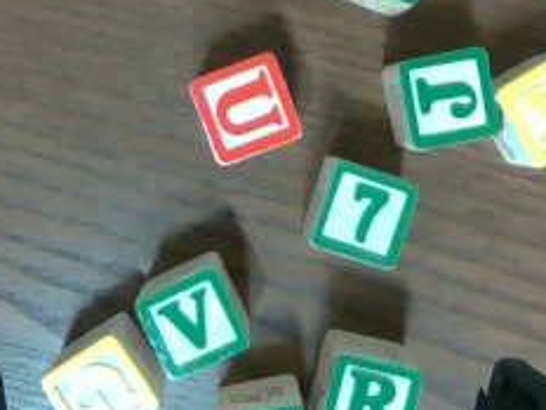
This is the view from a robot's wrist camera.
Suppose a detector swapped the horizontal pixel positions of the red-lettered cube seen at 243,104 and the pale numbered cube seen at 102,382, with x growing rightward. Would the x-value it gives the pale numbered cube seen at 102,382 be too large or too small?
A) too large
B) too small
A
A graduated filter darkens the photo progressively toward its bottom edge. Which of the pale numbered cube seen at 102,382 or the red-lettered cube seen at 243,104 gets darkened more?
A) the pale numbered cube
B) the red-lettered cube
A
Taking image rows numbered from the bottom, is the row of the red-lettered cube seen at 243,104 minus the row of the pale numbered cube seen at 102,382 negative or positive?
A) negative
B) positive
B
If you numbered the pale numbered cube seen at 102,382 and the red-lettered cube seen at 243,104 from right to left, which would get number 1: the red-lettered cube seen at 243,104 or the pale numbered cube seen at 102,382?
A) the red-lettered cube
B) the pale numbered cube
A
